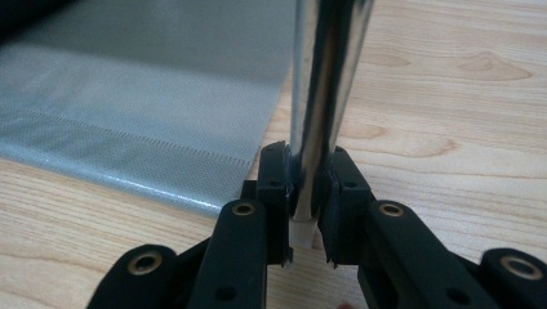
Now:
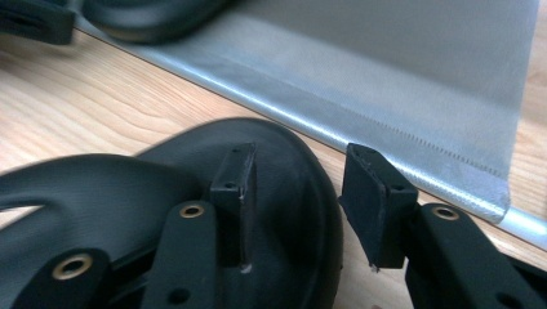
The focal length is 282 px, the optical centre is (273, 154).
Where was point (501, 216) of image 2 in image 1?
hidden
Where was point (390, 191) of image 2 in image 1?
on the gripper
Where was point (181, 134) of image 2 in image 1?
out of view
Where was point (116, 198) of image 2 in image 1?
out of view
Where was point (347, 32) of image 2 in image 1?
[122, 39]
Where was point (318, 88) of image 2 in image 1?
[67, 109]
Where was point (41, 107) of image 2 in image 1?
out of view
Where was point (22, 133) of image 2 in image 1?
out of view
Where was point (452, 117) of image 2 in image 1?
[213, 110]
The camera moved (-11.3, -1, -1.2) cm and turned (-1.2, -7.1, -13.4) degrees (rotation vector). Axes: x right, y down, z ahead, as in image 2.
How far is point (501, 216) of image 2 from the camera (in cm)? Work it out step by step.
In image 1: hidden, so can't triangulate
Estimated depth ≈ 13.0 cm
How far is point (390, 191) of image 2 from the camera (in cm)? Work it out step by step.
In image 1: it moves with the camera, so can't triangulate
Estimated depth ≈ 7.0 cm
